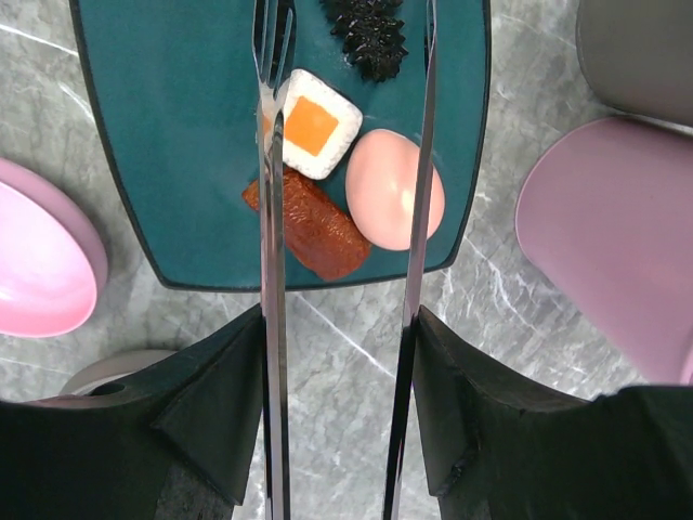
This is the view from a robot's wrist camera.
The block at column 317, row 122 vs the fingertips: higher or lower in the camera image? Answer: higher
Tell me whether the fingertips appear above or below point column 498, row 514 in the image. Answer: above
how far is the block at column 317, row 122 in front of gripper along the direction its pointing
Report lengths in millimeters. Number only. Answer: 91
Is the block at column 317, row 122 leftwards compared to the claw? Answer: yes
